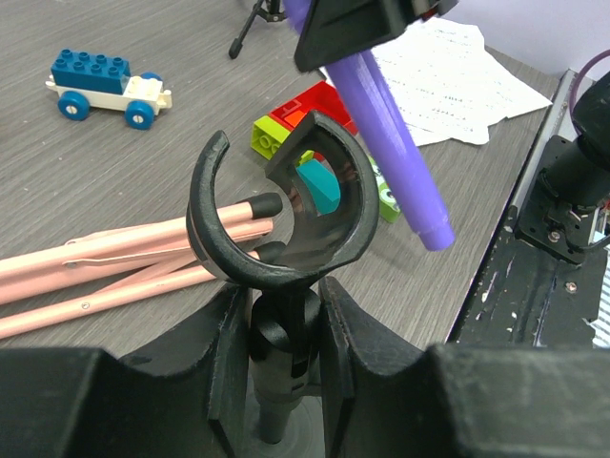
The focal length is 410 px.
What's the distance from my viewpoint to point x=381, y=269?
371 millimetres
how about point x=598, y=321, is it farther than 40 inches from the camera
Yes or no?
no
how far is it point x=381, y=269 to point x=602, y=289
223 millimetres
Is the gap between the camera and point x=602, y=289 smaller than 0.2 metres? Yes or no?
no
